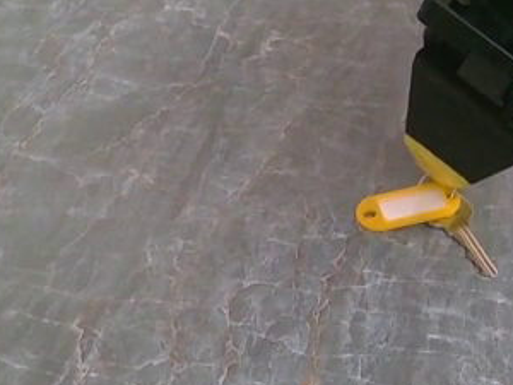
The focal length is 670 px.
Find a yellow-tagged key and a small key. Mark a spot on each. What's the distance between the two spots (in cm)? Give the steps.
Yellow-tagged key: pixel (426, 202), depth ~ 30.1 cm
Small key: pixel (457, 225), depth ~ 30.9 cm
Difference in the image plane ~ 1.8 cm
Depth difference = 30.9 - 30.1 = 0.8 cm
Total distance = sqrt(difference in the image plane**2 + depth difference**2) = sqrt(1.8**2 + 0.8**2) = 2.0 cm
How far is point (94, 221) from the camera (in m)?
0.304
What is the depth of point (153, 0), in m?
0.421
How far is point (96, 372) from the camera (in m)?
0.256
